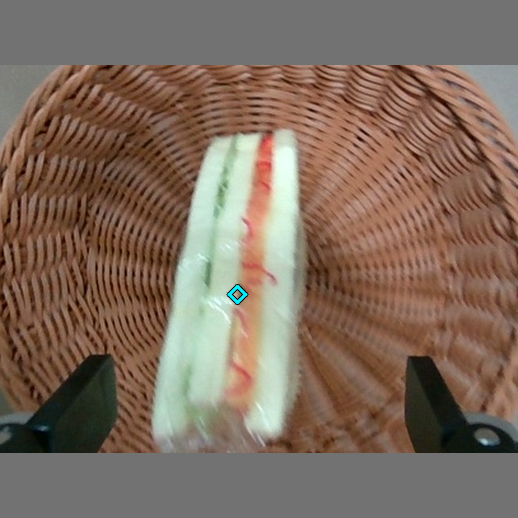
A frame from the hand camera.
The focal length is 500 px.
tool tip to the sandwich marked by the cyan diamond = 45 millimetres
